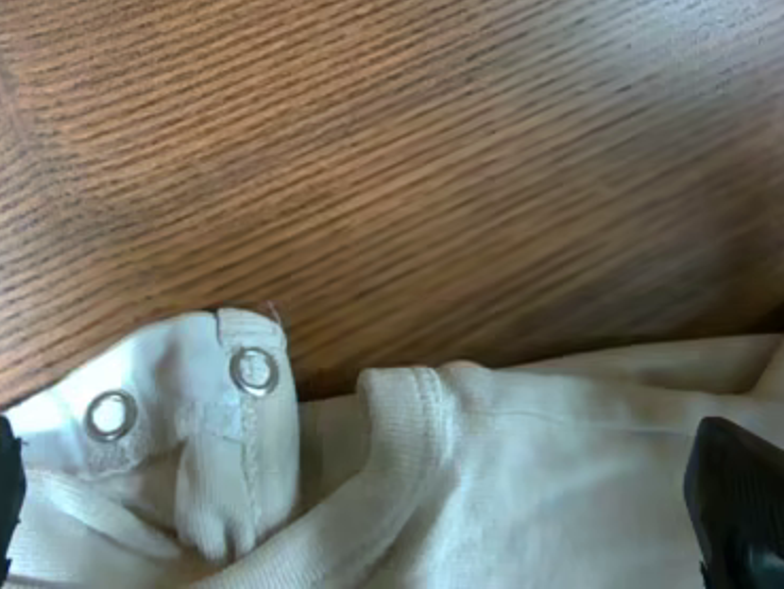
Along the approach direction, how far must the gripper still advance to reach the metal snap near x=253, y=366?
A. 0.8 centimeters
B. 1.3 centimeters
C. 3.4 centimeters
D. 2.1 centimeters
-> C.
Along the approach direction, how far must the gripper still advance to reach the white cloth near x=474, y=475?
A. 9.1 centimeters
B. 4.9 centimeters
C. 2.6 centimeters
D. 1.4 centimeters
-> C.
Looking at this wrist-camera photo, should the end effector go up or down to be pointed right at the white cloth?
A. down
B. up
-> A.
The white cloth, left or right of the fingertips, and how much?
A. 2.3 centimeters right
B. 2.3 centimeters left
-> A.
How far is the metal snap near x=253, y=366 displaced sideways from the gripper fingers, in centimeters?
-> 1.9 centimeters left
